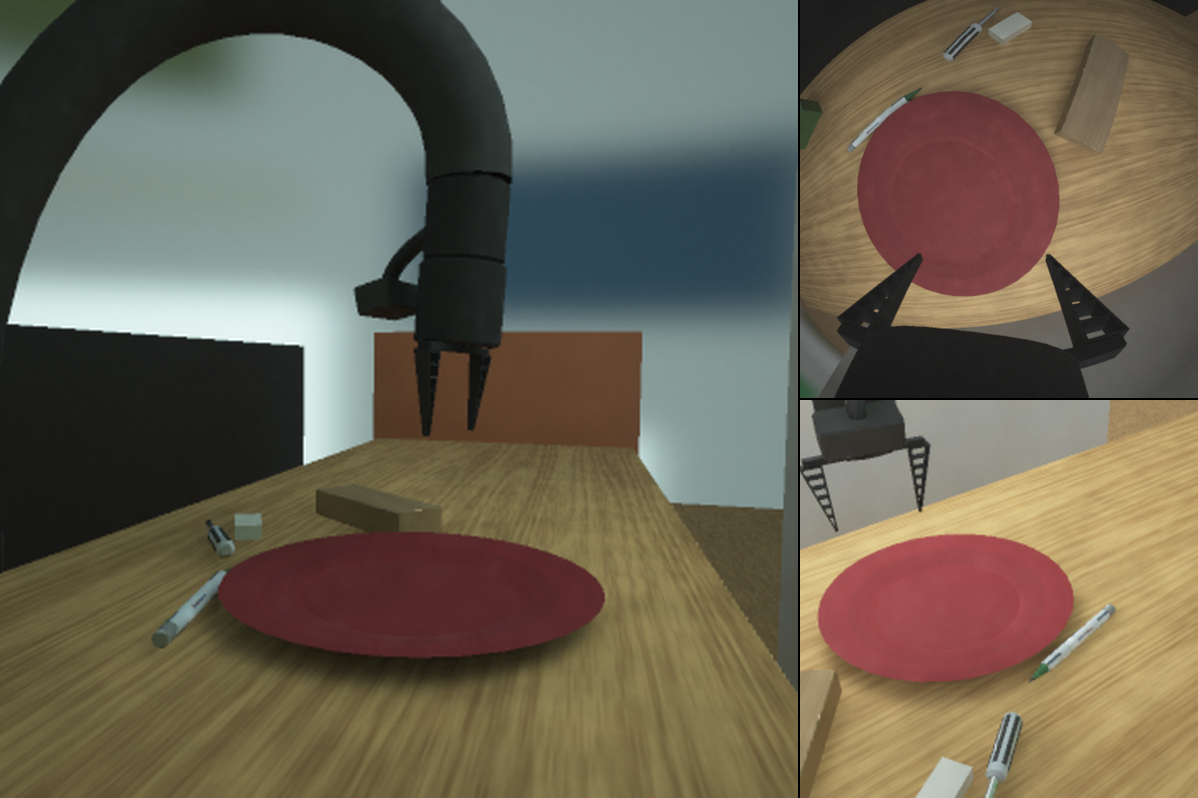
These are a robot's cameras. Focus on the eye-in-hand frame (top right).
Question: What's the range from the camera to the block located at <1094, 95>?
[A] 5 centimeters [B] 28 centimeters [C] 8 centimeters [D] 15 centimeters
Answer: [D]

Question: Tell me the distance from the viewpoint to the pen located at <881, 120>.
[A] 18 centimeters [B] 8 centimeters [C] 4 centimeters [D] 40 centimeters
Answer: [A]

Question: I need to know if the screwdriver located at <966, 37> is closer than 33 centimeters to the camera.
[A] No [B] Yes
Answer: [B]

Question: Tell me the distance between the block located at <1094, 95> and the spot at pixel <1144, 241>.
[A] 23 centimeters [B] 101 centimeters [C] 208 centimeters [D] 49 centimeters
Answer: [A]

Question: Pick the nearer of the spot at pixel <927, 218> and the spot at pixel <1190, 249>.
[A] the spot at pixel <1190, 249> [B] the spot at pixel <927, 218>
Answer: [B]

Question: distance from camera to the plate located at <958, 192>?
[A] 5 centimeters [B] 13 centimeters [C] 8 centimeters [D] 21 centimeters
Answer: [D]

